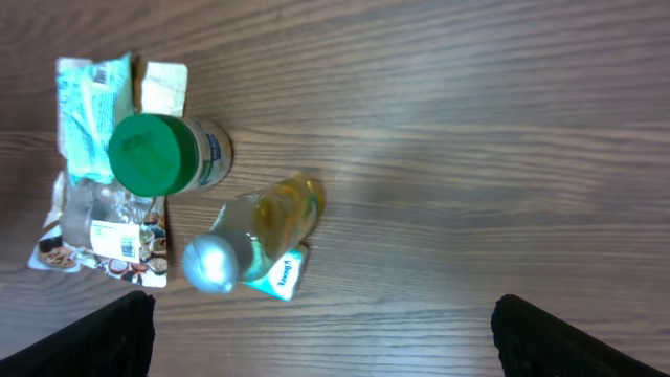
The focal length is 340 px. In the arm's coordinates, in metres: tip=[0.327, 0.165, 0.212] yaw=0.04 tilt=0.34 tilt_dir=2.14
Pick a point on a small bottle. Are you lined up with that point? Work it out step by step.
Small bottle: pixel (266, 220)
Spot straight below the gripper: (376, 193)
Offset right in the image ≈ -0.059 m
Offset up in the image ≈ 0.000 m
Image right, in the arm's axes = (cos(yaw), sin(yaw)) = (cos(0.04), sin(0.04)) = (0.999, 0.040)
Image up, in the arm's axes = (-sin(yaw), cos(yaw)) = (-0.040, 0.999)
Move = offset right · image right + offset up · image up = -0.059 · (0.999, 0.040) + 0.000 · (-0.040, 0.999) = (-0.059, -0.002) m
New position = tip + move = (0.327, 0.165) + (-0.059, -0.002) = (0.268, 0.163) m
Distance to move = √((-0.059)² + (-0.002)²) = 0.059 m
Lined up (within 0.02 m)? 0.059 ≥ 0.02, so no
